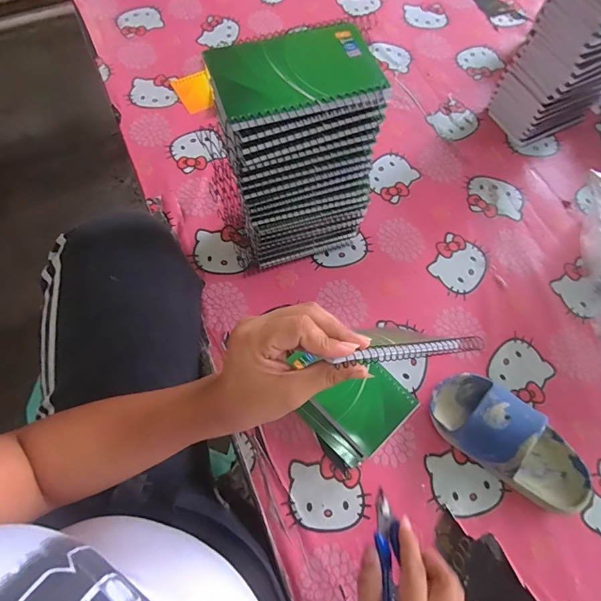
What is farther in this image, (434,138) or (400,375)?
(434,138)

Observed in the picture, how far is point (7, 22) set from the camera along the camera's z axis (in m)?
1.218

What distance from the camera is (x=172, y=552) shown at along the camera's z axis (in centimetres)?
29.3

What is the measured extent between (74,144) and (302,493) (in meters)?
1.784

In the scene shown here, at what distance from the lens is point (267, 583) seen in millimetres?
370

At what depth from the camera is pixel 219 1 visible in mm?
697

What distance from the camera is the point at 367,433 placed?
38.9 centimetres

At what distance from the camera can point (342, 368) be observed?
25.8 centimetres

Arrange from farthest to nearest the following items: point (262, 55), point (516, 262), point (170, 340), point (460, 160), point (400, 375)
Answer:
1. point (460, 160)
2. point (516, 262)
3. point (400, 375)
4. point (170, 340)
5. point (262, 55)

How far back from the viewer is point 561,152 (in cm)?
59.3

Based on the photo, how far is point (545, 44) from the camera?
0.497 m

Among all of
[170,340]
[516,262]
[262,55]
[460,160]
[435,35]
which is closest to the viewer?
[262,55]

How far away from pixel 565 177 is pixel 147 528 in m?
0.699

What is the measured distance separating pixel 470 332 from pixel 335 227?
0.215 metres

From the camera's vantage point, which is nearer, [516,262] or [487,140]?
[516,262]

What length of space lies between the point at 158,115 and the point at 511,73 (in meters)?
0.537

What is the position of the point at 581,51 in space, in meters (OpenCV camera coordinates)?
(0.349, -0.309, 0.466)

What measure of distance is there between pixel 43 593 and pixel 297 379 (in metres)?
0.167

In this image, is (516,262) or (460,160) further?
(460,160)

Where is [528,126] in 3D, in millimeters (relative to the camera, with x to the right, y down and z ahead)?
(342, -260, 564)

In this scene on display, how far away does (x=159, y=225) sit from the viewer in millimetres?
394

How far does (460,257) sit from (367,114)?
0.274 m

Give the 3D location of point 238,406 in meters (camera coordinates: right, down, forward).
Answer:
(-0.044, 0.075, 0.265)
